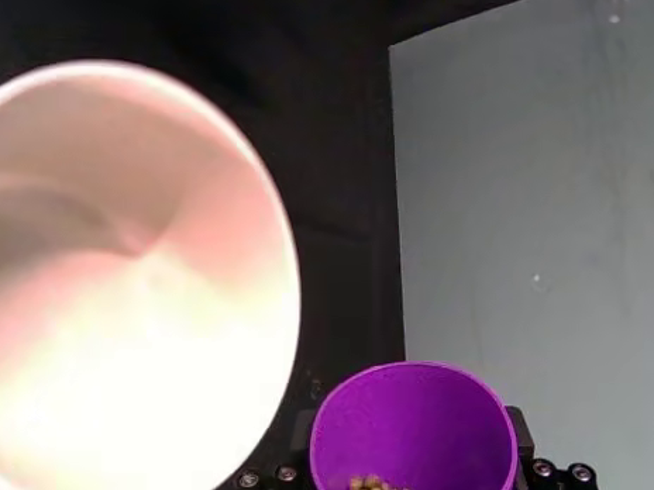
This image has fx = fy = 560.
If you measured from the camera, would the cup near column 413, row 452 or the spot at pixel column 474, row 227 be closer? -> the cup near column 413, row 452
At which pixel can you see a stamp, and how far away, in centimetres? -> I can't see the stamp here.
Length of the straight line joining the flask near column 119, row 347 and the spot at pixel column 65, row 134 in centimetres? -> I can't find the flask in this picture.
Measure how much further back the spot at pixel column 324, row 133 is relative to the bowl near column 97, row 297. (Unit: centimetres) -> 17.6 centimetres
